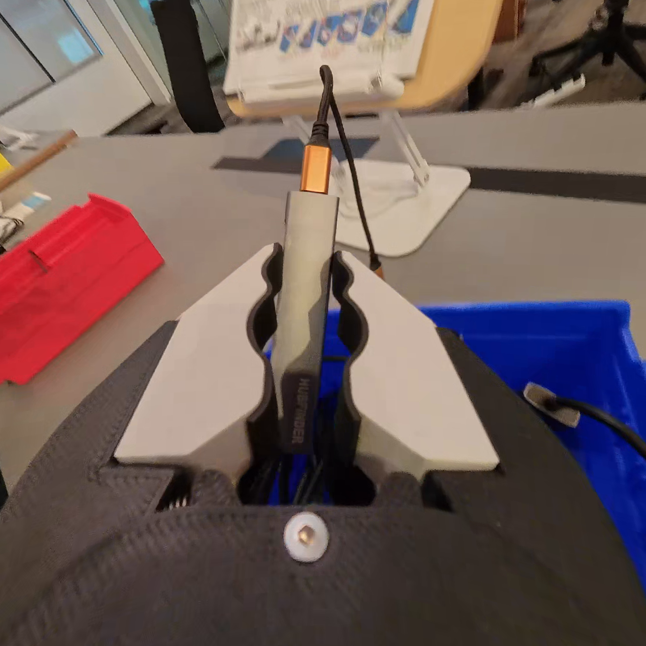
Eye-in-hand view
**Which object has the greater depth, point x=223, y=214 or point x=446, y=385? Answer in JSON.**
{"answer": "point x=223, y=214"}

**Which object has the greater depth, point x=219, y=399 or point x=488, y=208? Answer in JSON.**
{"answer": "point x=488, y=208"}

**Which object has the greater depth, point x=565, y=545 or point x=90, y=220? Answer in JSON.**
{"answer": "point x=90, y=220"}

